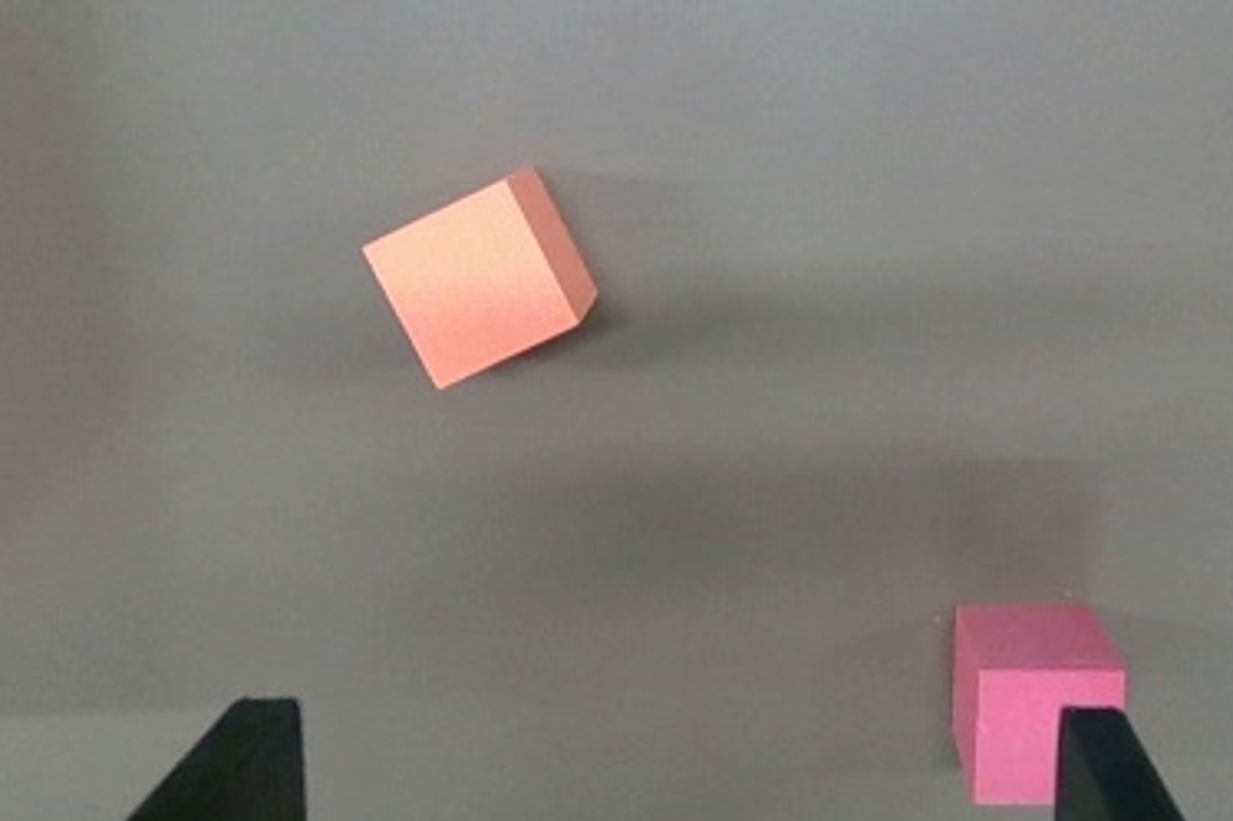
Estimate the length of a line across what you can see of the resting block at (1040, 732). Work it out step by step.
Physical size ~ 7.9 cm
Edges: (1040, 605), (1040, 802)
Size in the image = 802 - 605 = 197 px
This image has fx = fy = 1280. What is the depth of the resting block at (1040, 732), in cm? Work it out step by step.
Distance = focal length * physical size / size in the image = 1280 * 7.9 / 197 = 51.3 cm
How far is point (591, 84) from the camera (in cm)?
51.3
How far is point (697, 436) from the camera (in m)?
0.54
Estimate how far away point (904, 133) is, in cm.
51.8
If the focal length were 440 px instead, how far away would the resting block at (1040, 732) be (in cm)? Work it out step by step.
Distance = focal length * physical size / size in the image = 440 * 7.9 / 197 = 17.6 cm
